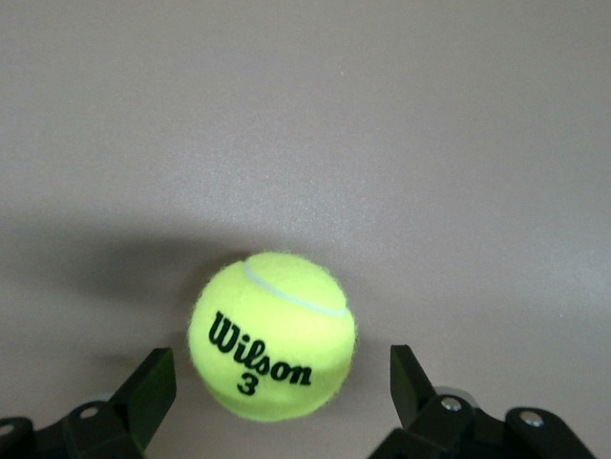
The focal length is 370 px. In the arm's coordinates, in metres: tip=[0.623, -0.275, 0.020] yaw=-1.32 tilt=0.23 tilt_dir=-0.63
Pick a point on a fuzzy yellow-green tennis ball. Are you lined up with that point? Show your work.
Fuzzy yellow-green tennis ball: at (272, 330)
Spot straight below the gripper: (283, 365)
Offset right in the image ≈ -0.008 m
Offset up in the image ≈ 0.024 m
Image right, in the arm's axes = (cos(yaw), sin(yaw)) = (cos(-1.32), sin(-1.32)) = (0.248, -0.969)
Image up, in the arm's axes = (-sin(yaw), cos(yaw)) = (0.969, 0.248)
Move = offset right · image right + offset up · image up = -0.008 · (0.248, -0.969) + 0.024 · (0.969, 0.248) = (0.021, 0.014) m
New position = tip + move = (0.623, -0.275) + (0.021, 0.014) = (0.644, -0.261) m
Distance to move = √(0.021² + 0.014²) = 0.025 m
Lined up (within 0.02 m)? 0.025 ≥ 0.02, so no
